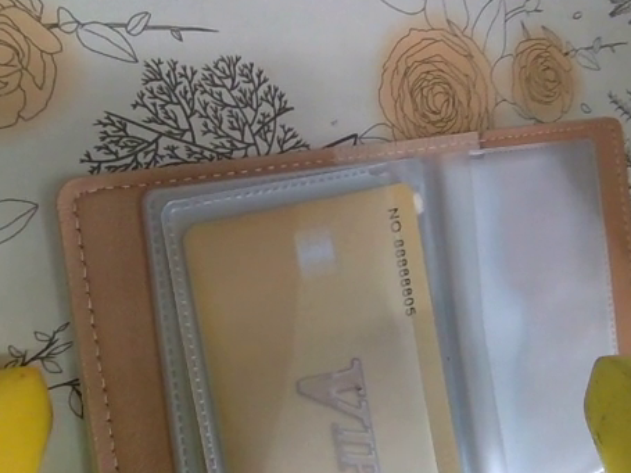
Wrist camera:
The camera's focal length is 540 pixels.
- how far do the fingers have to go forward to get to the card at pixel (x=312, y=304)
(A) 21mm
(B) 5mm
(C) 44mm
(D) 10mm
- (A)
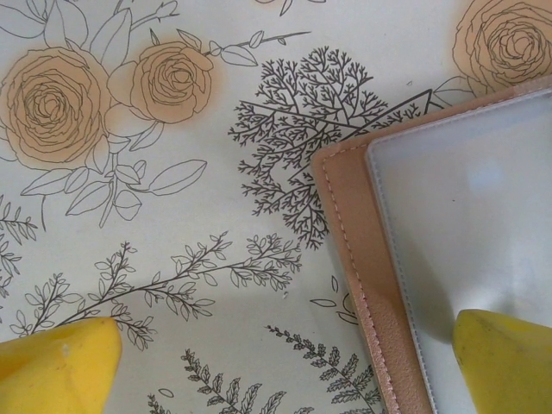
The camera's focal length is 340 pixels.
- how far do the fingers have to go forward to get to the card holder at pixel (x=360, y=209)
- 20mm
